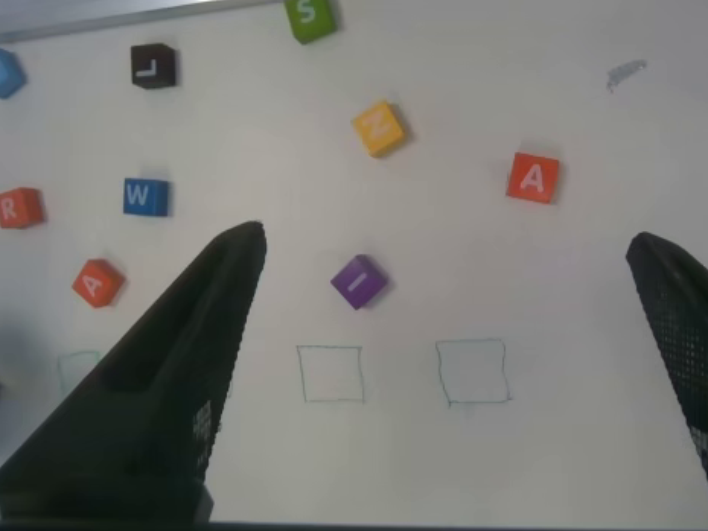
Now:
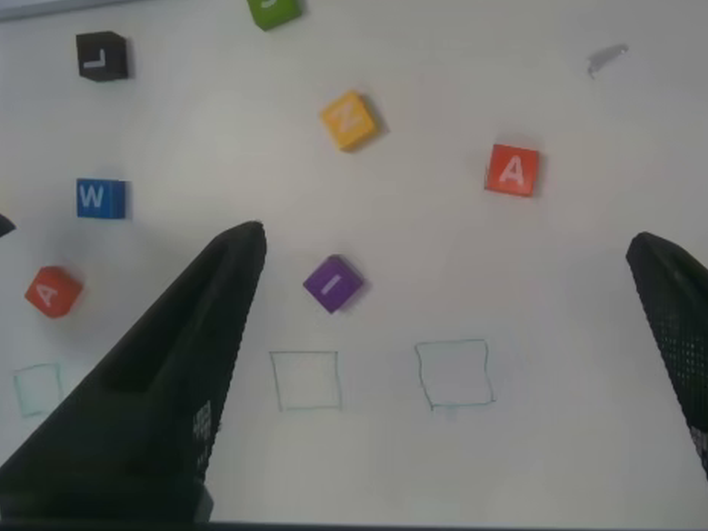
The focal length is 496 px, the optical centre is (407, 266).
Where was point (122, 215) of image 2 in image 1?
[164, 212]
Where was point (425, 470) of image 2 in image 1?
[442, 465]
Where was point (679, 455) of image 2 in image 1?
[692, 459]
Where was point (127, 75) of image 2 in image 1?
[174, 83]
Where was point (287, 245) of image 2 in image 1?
[315, 245]
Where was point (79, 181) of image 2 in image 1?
[127, 181]
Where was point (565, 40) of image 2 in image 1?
[586, 55]
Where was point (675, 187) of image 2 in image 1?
[690, 197]
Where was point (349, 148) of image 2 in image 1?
[378, 154]
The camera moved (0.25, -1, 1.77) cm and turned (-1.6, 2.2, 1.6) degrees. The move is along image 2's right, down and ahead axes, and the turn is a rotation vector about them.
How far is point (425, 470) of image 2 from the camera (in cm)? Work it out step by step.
Same point in image 1: (442, 465)
Lens distortion: small
Without the rotation = (442, 465) rotated by (1.6, -2.2, -1.6) degrees = (428, 448)
Shift in y = 448 - 470 = -22 px
Pixels from centre = 448 - 266 = 182 px
Depth = (focal length * move down - pixels from centre * move ahead) / shift = (496 * (-1) - 182 * 1.77) / (-22) = (-496 - 322.14) / (-22) = -818.14 / (-22) = 37.2 cm
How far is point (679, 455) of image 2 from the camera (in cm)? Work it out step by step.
Same point in image 1: (692, 459)
Lens distortion: small
Without the rotation = (692, 459) rotated by (1.6, -2.2, -1.6) degrees = (669, 432)
Shift in y = 432 - 455 = -23 px
Pixels from centre = 432 - 266 = 166 px
Depth = (focal length * move down - pixels from centre * move ahead) / shift = (496 * (-1) - 166 * 1.77) / (-23) = (-496 - 293.82) / (-23) = -789.82 / (-23) = 34.3 cm
